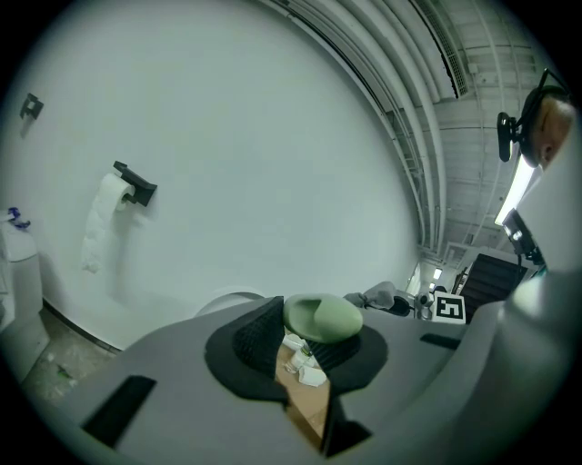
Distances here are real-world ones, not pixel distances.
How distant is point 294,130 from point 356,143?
537 millimetres

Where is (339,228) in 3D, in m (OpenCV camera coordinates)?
(0.332, -0.017, 0.915)

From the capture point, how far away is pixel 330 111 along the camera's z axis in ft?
2.312

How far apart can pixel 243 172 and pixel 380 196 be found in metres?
1.196

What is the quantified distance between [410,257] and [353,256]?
2.174 metres

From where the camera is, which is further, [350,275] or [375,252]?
[375,252]

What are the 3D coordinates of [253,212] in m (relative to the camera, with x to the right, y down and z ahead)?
(-0.173, -0.086, 0.610)

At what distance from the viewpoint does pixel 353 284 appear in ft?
3.834

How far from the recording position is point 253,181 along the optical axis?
58.3cm

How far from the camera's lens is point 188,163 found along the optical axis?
17.29 inches

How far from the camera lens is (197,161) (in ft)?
1.495

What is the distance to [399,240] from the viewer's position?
160.9 centimetres

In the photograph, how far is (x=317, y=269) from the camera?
2.893 feet

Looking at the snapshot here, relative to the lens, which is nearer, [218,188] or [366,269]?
[218,188]

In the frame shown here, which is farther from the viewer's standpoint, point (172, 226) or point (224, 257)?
point (224, 257)

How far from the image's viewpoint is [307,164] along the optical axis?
700 millimetres

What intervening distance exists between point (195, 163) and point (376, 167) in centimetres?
131.5

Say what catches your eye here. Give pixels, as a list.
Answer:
- pale green plastic toilet brush [323,319]
